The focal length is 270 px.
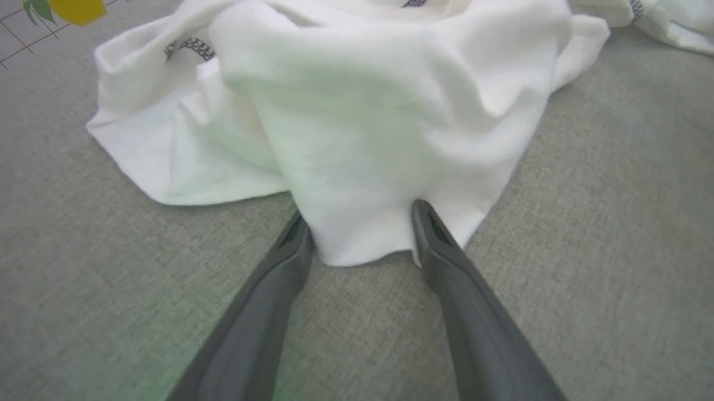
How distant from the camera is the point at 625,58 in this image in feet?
0.48

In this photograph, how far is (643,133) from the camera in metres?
0.12

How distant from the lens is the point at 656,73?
0.14 metres

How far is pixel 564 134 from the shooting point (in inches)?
4.81

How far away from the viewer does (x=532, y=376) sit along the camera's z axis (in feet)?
0.17

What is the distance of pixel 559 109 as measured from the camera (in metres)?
0.13

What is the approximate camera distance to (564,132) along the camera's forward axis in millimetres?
123

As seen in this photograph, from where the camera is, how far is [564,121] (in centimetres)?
12.6

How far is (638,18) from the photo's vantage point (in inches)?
6.04
